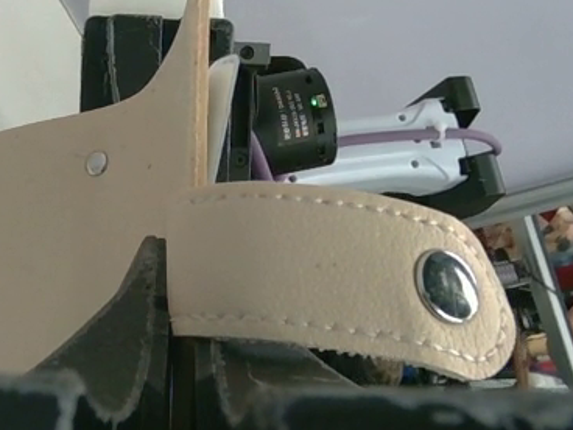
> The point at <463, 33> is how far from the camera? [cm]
About 82.5 centimetres.
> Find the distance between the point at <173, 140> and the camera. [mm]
About 146 millimetres.
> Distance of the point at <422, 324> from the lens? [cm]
About 9.3 centimetres.
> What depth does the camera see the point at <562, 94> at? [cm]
About 85.1 centimetres.
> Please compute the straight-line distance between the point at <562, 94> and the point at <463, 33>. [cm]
About 14.2 centimetres.
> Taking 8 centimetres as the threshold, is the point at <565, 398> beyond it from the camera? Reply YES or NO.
NO.
